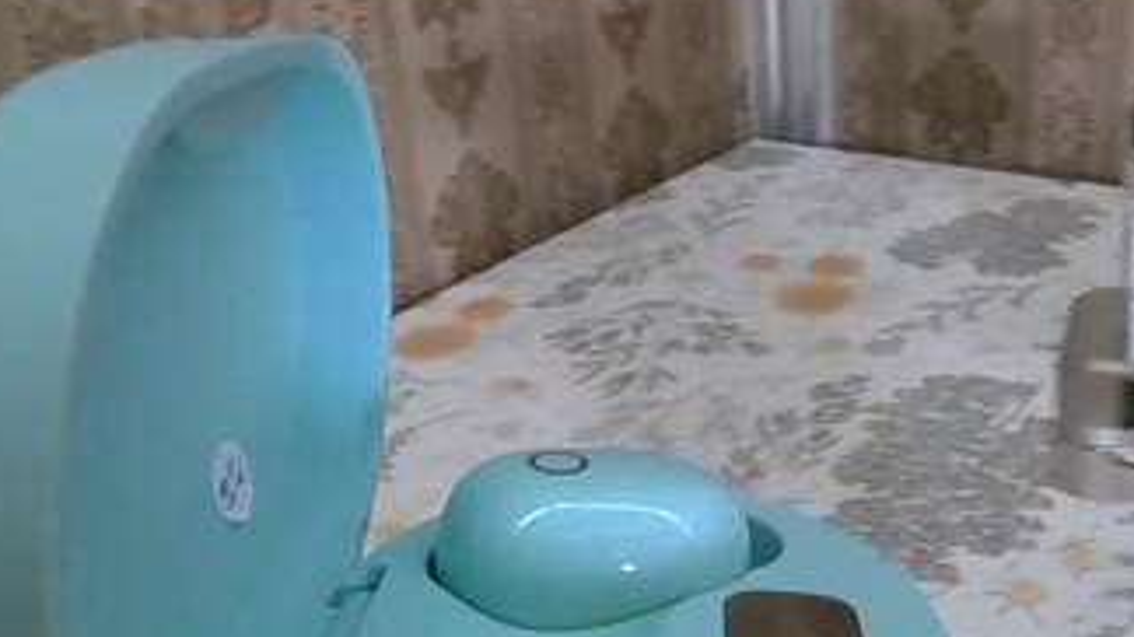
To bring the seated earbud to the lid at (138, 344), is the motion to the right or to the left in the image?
left

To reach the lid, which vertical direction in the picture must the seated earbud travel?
up

